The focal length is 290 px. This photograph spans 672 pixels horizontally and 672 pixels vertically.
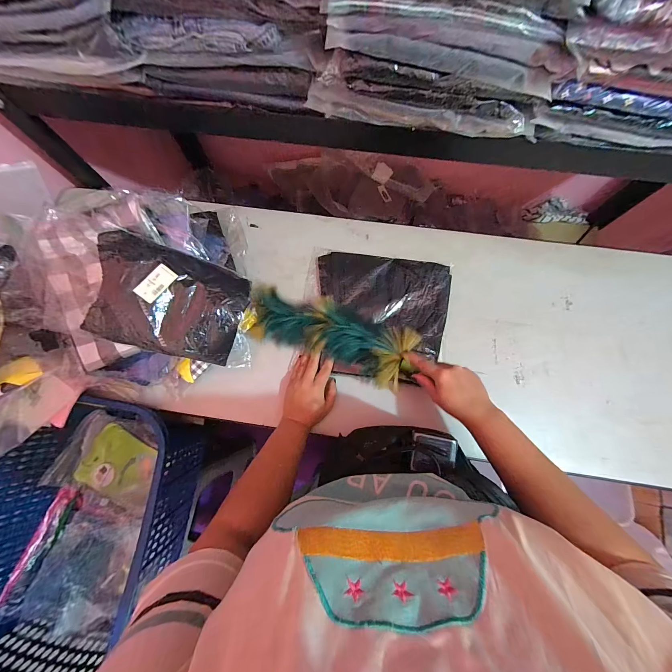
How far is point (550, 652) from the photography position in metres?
0.156

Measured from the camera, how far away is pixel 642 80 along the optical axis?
0.330 m

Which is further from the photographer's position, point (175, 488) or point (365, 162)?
point (365, 162)

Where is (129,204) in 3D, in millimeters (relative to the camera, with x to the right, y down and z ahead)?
(-327, -207, 462)

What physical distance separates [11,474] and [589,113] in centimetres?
122.0

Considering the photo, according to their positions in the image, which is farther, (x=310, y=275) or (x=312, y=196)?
(x=312, y=196)

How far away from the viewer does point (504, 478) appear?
379 mm

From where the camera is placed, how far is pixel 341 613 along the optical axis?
0.566 feet

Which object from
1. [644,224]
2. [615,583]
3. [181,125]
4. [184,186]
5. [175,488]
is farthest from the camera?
[644,224]

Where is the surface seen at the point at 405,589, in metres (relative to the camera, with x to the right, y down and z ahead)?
(0.044, 0.162, 0.188)

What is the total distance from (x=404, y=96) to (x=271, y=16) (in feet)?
0.597

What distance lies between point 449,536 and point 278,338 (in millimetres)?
424

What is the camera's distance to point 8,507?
64.6 cm

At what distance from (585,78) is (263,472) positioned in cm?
61.9

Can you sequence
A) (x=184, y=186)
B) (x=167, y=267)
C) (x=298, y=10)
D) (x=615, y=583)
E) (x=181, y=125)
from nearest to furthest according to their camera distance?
1. (x=615, y=583)
2. (x=298, y=10)
3. (x=167, y=267)
4. (x=181, y=125)
5. (x=184, y=186)

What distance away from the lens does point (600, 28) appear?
0.965 ft

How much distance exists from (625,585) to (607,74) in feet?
1.604

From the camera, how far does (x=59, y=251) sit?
0.466 m

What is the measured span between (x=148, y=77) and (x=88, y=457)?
0.853m

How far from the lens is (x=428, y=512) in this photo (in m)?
0.235

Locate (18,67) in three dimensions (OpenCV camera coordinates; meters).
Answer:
(-0.461, -0.389, 0.425)

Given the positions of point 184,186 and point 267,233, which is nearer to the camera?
point 267,233

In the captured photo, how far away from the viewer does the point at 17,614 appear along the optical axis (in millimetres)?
633
